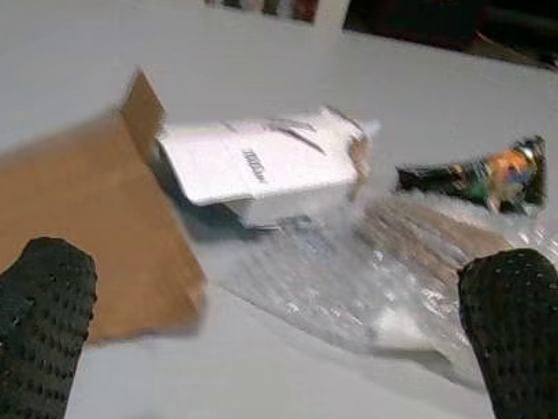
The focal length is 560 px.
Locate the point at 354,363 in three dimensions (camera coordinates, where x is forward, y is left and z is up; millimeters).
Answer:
(243, -32, -67)

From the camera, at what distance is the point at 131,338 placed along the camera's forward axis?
22.1 cm

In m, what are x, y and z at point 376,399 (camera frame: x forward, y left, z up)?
(0.229, -0.039, -0.077)

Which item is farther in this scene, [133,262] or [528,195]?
[528,195]

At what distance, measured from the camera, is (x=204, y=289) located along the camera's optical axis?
0.258 meters

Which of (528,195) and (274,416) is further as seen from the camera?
(528,195)

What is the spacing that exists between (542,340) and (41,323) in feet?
0.230

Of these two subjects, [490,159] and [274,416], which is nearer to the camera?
[274,416]

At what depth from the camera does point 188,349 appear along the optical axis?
0.225 meters

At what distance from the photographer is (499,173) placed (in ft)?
1.218

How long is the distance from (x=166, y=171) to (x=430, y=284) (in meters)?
0.156

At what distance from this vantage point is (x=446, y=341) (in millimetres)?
241

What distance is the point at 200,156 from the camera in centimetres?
28.2

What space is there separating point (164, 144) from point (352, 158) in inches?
4.16

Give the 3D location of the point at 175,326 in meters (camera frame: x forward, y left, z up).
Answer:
(0.232, 0.044, -0.049)

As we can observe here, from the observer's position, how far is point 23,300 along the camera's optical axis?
72mm

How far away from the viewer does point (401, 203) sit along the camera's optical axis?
0.954 feet

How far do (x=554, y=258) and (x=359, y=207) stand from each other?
94 millimetres

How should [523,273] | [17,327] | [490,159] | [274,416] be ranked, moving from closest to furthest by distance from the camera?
1. [17,327]
2. [523,273]
3. [274,416]
4. [490,159]

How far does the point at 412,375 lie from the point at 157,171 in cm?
16.9

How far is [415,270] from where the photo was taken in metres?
0.257

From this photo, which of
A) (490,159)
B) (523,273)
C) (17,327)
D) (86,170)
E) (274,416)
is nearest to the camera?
(17,327)

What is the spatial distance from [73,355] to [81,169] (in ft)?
0.724
